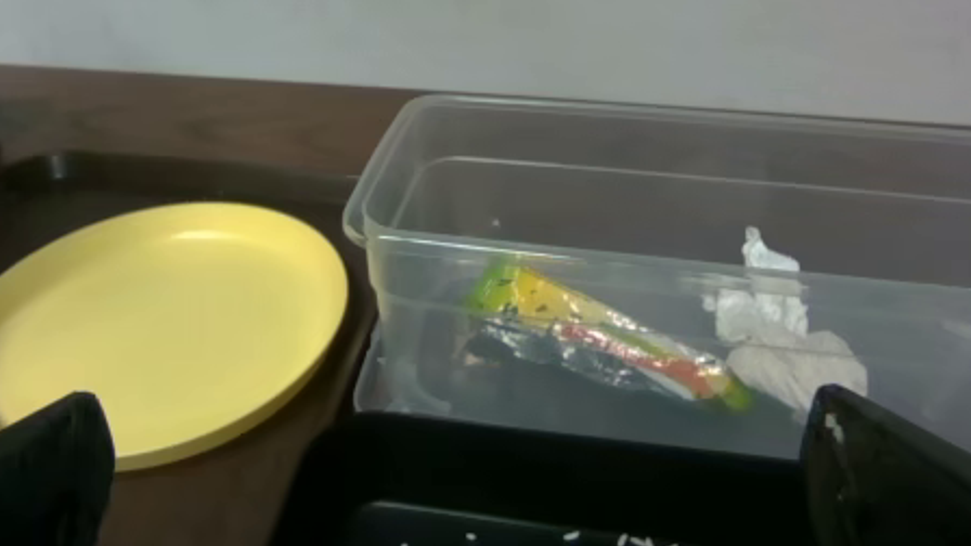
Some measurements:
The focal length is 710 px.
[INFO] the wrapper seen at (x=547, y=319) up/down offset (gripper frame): 3.5 inches down
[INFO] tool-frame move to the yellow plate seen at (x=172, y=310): 5.6 inches left / 5.3 inches down / 9.2 inches forward
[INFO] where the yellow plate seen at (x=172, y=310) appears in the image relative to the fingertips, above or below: above
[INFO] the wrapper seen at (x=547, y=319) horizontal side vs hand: right
